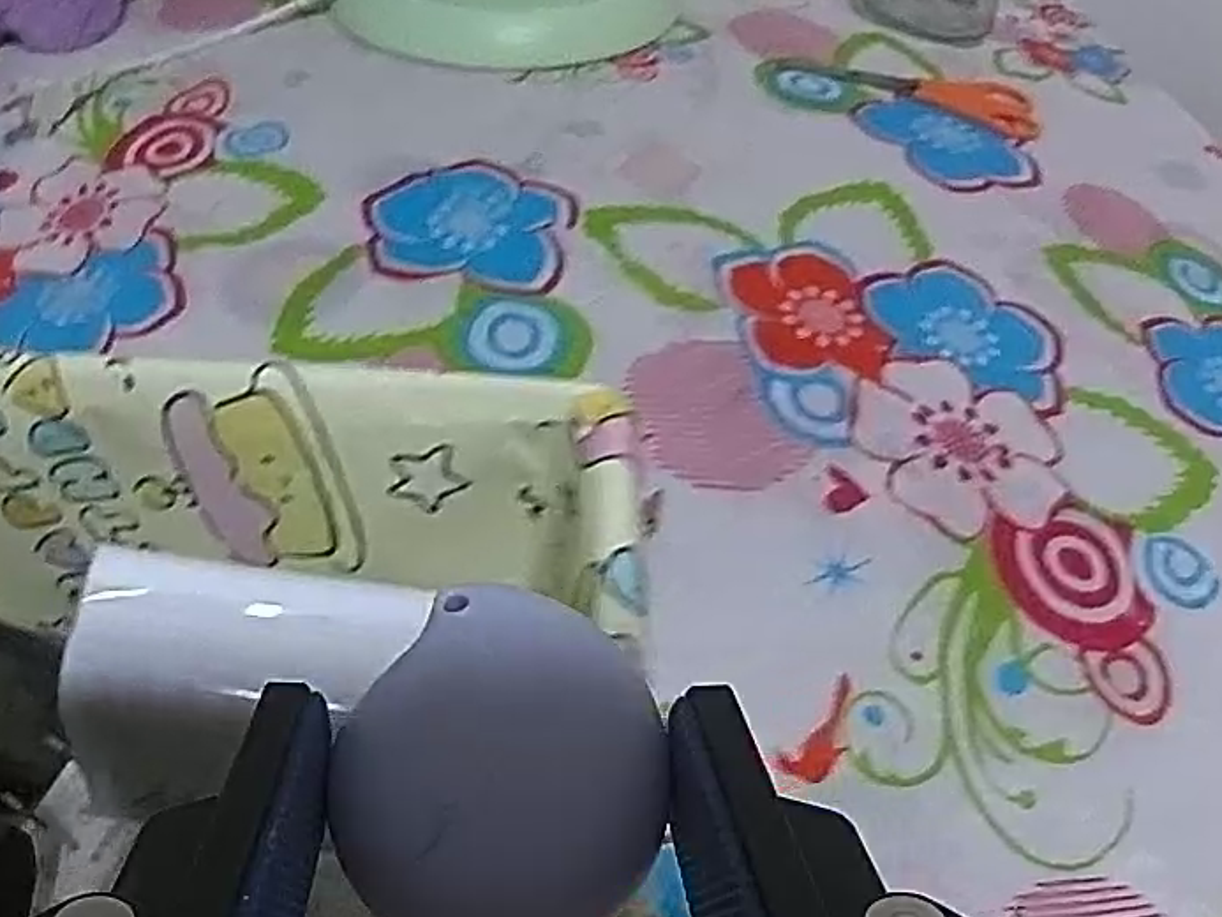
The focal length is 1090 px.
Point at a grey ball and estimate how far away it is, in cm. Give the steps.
Location: (499, 775)
Opposite edges: (373, 684), (636, 889)
Span in the image = sqrt((636 - 373)^2 + (889 - 684)^2) = 333 px
Real span: about 3.7 cm
Depth = focal length * real span / span in the image = 1090 * 3.7 / 333 = 12.1 cm
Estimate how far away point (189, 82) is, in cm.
45.6
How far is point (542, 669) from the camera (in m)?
0.120
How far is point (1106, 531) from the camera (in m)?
0.283
